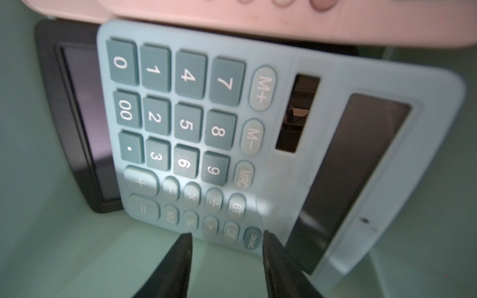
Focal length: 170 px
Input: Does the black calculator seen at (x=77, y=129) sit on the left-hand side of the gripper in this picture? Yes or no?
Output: Yes
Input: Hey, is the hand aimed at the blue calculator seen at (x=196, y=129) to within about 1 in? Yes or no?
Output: No
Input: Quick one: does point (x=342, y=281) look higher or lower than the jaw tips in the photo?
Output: Lower
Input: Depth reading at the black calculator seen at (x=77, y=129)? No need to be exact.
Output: 4 in
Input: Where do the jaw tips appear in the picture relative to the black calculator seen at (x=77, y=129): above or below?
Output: Below
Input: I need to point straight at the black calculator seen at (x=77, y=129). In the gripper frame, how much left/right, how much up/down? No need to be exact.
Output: Left by 4 in / up by 2 in
